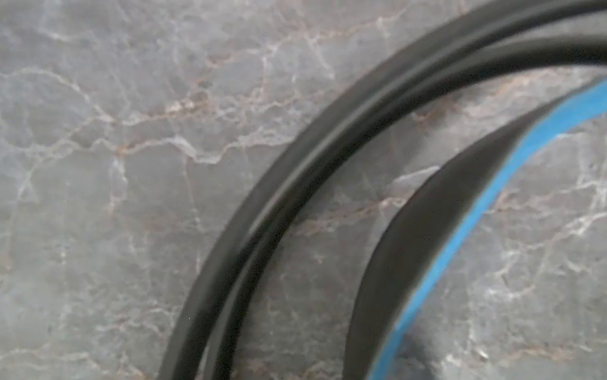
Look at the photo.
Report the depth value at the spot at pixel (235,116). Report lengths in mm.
100 mm
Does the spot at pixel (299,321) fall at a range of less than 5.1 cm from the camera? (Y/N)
N
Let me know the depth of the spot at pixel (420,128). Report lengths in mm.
102 mm
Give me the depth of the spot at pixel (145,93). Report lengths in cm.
9.9 cm
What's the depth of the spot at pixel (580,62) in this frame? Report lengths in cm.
10.4 cm
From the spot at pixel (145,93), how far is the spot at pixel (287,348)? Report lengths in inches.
2.7 in
